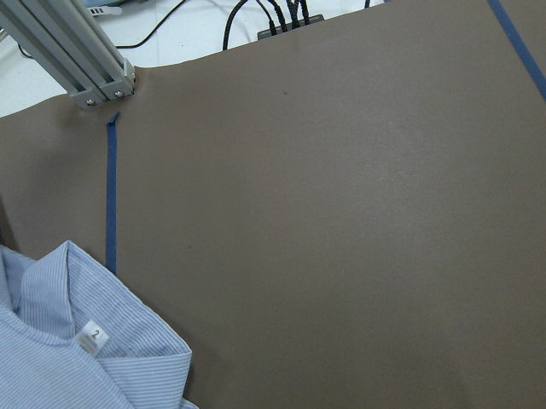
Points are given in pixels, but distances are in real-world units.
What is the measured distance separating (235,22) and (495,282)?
0.501 meters

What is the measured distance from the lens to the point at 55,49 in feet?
1.171

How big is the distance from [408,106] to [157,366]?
301 mm

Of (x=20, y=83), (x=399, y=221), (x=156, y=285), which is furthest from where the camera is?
(x=20, y=83)

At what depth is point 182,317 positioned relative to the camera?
0.319 m

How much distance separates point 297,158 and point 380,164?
72mm

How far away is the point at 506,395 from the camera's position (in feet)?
0.831

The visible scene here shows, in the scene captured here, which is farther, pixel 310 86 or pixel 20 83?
pixel 20 83

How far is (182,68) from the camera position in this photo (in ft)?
1.404

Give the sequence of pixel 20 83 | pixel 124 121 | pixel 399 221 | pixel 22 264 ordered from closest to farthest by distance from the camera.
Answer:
pixel 399 221, pixel 22 264, pixel 124 121, pixel 20 83

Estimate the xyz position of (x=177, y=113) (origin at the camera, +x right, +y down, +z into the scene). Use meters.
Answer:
(-0.100, -0.092, 0.404)

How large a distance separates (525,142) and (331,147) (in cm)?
15.6

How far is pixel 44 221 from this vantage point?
1.263 ft

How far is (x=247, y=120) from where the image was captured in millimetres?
383

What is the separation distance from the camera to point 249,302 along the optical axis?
312 mm

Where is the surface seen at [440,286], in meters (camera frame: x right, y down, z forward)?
(0.122, 0.061, 0.288)

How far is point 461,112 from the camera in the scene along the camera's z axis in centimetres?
34.1

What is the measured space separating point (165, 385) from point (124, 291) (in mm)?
87

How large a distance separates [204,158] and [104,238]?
4.63 inches

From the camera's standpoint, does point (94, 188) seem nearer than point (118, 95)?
Yes

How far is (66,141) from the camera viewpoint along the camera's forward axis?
0.420 metres

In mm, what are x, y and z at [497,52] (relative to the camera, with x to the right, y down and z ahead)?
(204, -138, 358)
